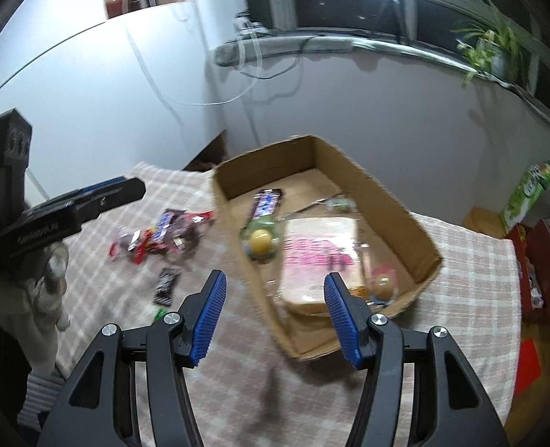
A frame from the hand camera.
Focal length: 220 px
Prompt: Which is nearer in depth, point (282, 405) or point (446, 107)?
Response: point (282, 405)

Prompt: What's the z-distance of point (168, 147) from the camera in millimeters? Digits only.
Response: 565

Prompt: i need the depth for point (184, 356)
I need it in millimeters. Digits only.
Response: 62

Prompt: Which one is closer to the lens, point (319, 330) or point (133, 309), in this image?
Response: point (319, 330)

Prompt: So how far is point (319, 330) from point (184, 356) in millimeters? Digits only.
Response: 166

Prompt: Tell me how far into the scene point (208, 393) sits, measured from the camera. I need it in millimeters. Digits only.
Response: 167

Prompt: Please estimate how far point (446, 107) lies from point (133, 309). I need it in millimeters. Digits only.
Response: 785

